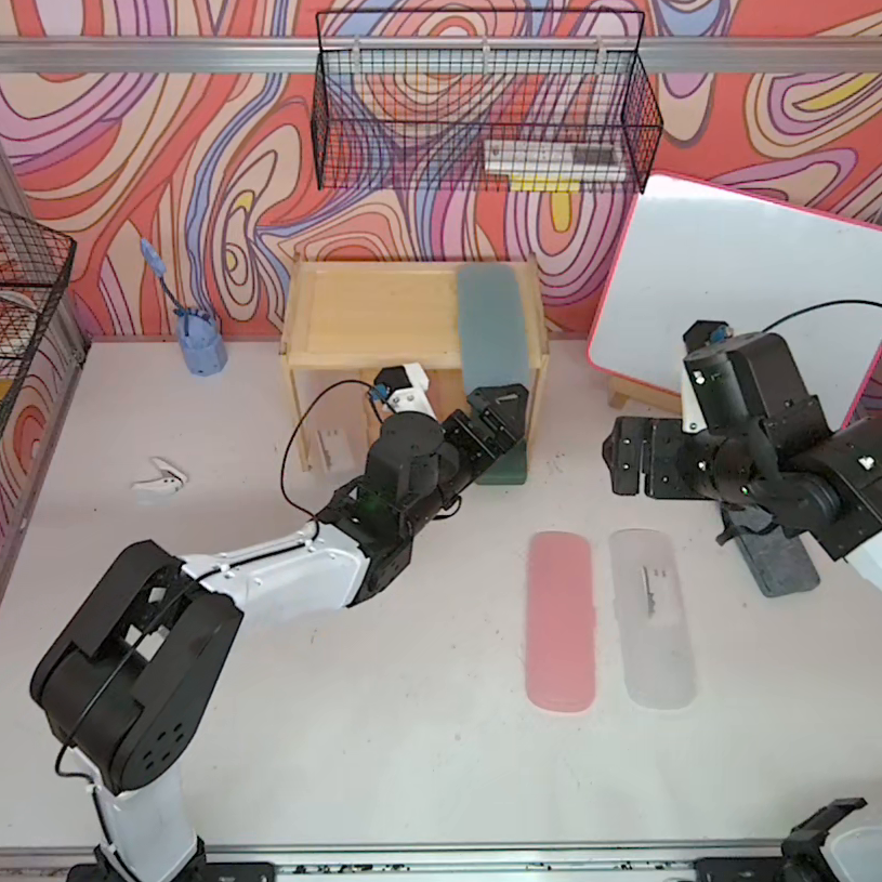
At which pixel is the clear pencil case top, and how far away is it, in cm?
(655, 635), 92.4 cm
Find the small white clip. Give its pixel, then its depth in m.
(170, 479), 1.044 m
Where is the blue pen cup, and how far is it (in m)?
(202, 334), 1.130 m
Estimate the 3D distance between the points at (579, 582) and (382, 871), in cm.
38.3
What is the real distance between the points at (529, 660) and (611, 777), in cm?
14.5
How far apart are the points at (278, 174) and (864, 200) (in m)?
0.802
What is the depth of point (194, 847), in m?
0.650
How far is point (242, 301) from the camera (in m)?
1.216
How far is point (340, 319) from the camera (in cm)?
95.5
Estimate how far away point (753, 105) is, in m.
0.995
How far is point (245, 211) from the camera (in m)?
1.097
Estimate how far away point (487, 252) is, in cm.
116.1
